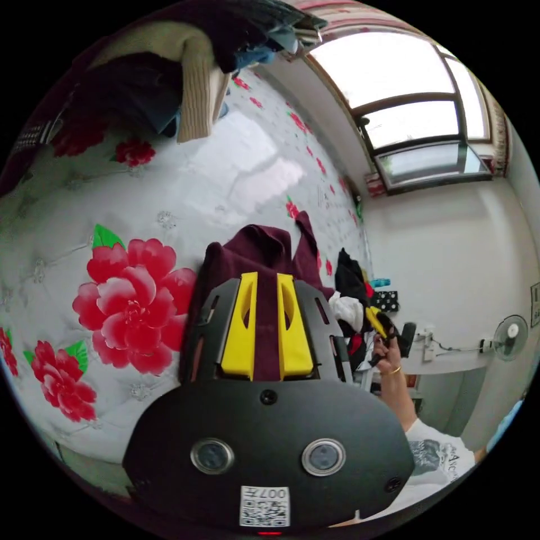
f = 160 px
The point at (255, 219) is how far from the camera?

43.5cm

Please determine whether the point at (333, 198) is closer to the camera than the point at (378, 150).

yes

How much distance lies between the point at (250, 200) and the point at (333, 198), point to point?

93.5cm

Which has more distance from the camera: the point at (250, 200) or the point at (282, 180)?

the point at (282, 180)

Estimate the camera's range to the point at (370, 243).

183.3cm

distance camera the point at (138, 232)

21.3cm

